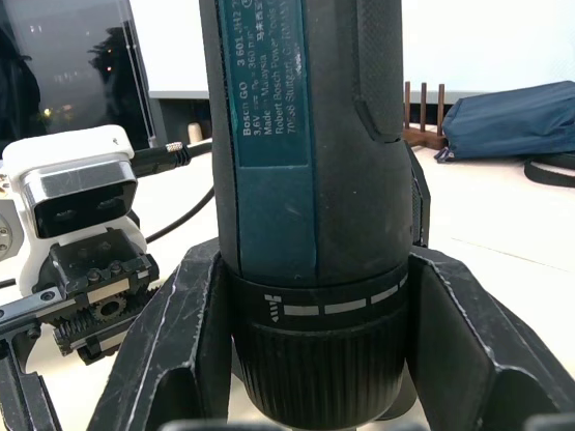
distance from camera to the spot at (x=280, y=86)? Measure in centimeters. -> 6.4 centimeters
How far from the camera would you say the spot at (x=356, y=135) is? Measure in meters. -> 0.065 meters
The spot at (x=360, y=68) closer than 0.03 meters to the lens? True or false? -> false
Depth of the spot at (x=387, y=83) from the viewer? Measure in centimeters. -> 6.7 centimeters
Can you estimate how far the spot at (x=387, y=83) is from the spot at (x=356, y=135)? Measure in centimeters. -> 1.1 centimeters
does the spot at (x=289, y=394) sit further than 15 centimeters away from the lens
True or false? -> false
